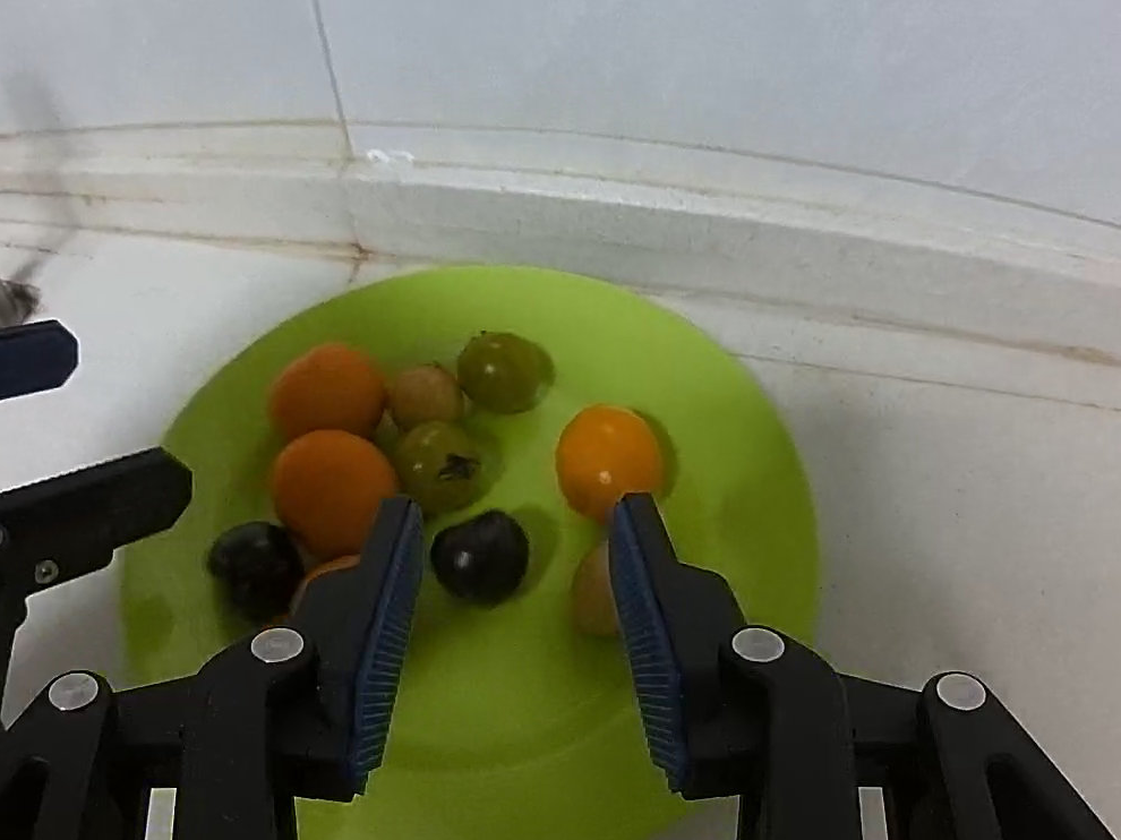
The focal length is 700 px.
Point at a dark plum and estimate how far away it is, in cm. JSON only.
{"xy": [480, 554], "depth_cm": 18.5}
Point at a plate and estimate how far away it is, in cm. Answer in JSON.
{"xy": [505, 826], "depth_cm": 13.9}
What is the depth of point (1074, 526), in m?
0.186
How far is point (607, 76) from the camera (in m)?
0.241
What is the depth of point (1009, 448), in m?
0.214
